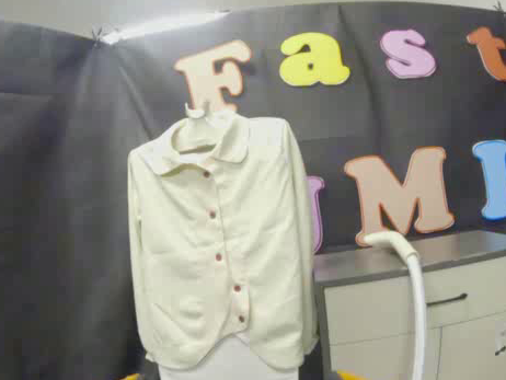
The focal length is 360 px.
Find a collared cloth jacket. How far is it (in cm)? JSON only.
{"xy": [219, 198], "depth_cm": 77.1}
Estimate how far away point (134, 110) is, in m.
1.102
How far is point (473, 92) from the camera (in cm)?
96.6
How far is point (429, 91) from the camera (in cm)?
99.4
